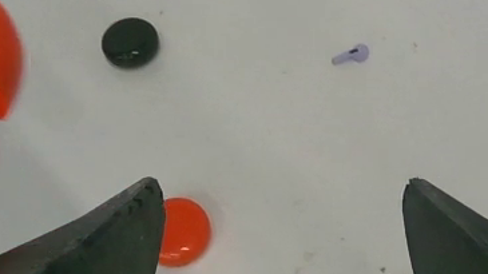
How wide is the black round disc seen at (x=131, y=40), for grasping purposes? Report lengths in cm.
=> 4.7
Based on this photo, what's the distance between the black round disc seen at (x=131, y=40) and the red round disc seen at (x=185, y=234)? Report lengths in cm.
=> 18.3
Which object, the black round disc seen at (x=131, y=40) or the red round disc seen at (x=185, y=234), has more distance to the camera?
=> black round disc
